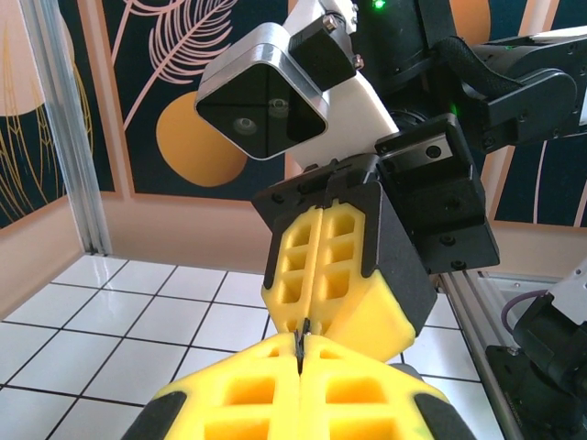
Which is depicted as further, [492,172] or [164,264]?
[164,264]

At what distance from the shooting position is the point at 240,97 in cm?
13.7

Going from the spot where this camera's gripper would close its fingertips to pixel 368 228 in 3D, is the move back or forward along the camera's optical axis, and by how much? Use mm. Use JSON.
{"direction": "forward", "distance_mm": 34}

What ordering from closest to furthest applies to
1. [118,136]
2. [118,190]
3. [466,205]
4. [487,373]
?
1. [466,205]
2. [487,373]
3. [118,136]
4. [118,190]

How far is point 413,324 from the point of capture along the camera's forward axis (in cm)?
12.7

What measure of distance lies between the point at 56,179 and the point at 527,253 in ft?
2.967

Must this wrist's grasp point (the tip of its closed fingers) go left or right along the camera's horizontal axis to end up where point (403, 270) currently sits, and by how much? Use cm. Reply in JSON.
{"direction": "right", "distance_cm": 3.9}

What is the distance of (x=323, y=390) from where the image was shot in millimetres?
66

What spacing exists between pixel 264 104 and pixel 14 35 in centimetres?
65.7

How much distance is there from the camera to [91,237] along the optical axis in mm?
766

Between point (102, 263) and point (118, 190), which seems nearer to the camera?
point (102, 263)

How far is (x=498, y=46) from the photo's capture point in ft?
0.790

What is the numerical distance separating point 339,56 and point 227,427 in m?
0.119

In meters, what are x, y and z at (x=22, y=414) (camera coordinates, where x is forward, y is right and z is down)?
(0.413, -0.309, 0.222)

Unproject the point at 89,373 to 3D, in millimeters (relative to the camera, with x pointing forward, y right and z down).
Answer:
(467, -263, 197)

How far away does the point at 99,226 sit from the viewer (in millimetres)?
768

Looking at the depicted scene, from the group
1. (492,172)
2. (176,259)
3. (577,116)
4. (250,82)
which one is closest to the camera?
(250,82)

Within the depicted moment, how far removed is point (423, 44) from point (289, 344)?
188 mm

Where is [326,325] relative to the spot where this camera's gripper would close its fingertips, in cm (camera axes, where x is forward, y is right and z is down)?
(2.5, 1.0, 0.0)

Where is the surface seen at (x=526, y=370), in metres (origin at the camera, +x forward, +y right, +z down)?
(0.472, 0.308, 0.195)

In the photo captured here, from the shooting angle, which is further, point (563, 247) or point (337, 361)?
point (563, 247)

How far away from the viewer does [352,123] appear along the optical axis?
0.162m

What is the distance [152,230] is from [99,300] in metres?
0.208

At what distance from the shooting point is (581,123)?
0.750 ft

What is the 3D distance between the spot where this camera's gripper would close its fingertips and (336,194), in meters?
0.072

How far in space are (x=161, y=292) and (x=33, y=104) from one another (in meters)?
0.389

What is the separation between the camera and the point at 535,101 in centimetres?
19.8
